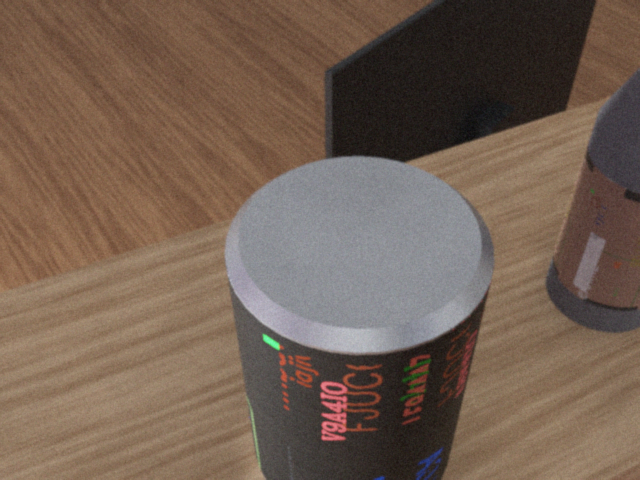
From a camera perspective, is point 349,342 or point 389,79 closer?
point 349,342

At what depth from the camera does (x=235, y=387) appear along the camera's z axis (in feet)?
0.951

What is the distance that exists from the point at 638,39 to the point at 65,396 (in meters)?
1.508

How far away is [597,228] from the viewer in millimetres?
275

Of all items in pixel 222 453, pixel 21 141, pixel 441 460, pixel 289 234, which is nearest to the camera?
pixel 289 234

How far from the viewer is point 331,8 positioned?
1604 millimetres

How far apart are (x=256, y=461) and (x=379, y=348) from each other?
0.117 meters

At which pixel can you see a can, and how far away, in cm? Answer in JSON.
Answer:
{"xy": [357, 318], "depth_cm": 17.5}

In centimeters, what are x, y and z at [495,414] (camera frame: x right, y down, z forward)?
(6.9, 6.8, 28.0)

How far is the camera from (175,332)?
310 mm

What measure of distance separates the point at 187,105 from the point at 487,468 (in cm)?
117.6

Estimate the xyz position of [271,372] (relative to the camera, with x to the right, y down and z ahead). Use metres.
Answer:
(-0.013, 0.036, 0.194)

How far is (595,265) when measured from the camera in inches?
11.24

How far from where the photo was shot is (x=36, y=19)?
5.205ft

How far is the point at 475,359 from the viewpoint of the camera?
29.8 cm

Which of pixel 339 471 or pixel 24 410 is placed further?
pixel 24 410

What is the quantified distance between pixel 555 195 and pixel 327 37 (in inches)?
48.08

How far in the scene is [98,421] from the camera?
0.918 feet
